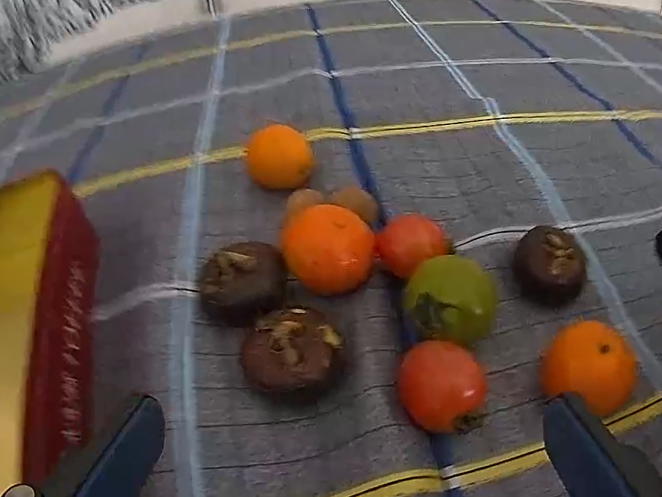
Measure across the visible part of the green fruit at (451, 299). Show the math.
Actual size ≈ 3.8 cm
Opposite edges: (403, 290), (497, 308)
Size in the image = √((497 − 403)² + (308 − 290)²) = 96 px
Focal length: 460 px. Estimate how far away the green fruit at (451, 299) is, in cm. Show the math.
Depth = focal length × actual size / size in the image = 460 × 3.8 / 96 = 18.2 cm
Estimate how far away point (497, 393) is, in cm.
17.4
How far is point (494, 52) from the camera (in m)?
0.373
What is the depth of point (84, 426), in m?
0.159
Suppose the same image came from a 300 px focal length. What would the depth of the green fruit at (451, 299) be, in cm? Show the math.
Depth = focal length × actual size / size in the image = 300 × 3.8 / 96 = 11.9 cm
